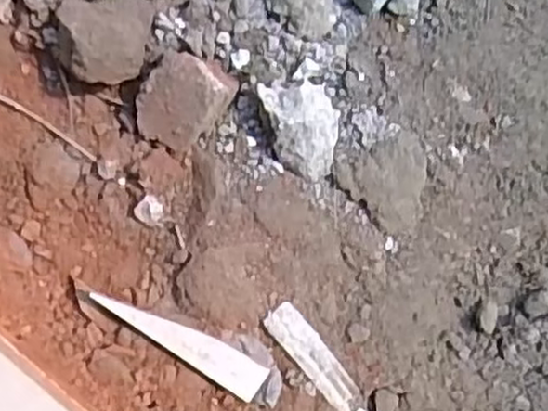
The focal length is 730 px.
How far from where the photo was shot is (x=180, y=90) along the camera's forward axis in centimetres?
41.9

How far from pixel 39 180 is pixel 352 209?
19.3 cm

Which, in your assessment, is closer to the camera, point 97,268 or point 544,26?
point 544,26

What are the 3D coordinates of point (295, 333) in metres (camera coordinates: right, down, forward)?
(0.013, 0.076, 0.436)

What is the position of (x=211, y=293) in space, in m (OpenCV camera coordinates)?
(-0.037, 0.053, 0.437)

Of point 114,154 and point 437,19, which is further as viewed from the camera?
point 114,154

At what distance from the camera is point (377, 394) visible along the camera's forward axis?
436 millimetres

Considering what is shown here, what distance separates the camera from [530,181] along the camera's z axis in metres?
0.412

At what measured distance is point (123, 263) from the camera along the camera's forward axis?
0.461m

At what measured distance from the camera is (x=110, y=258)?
463 millimetres

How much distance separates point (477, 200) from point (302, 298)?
0.384 feet

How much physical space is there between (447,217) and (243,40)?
0.157 metres

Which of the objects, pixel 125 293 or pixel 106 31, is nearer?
pixel 106 31

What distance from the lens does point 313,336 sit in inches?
17.21

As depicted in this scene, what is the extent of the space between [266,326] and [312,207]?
7.6 centimetres

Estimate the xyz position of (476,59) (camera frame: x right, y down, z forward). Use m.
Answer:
(0.114, -0.082, 0.410)

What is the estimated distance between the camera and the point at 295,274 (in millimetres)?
435

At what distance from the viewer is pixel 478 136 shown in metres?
0.415

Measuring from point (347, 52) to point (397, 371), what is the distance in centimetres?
18.9

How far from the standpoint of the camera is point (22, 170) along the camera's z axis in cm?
46.1

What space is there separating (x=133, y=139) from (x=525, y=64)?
9.25 inches
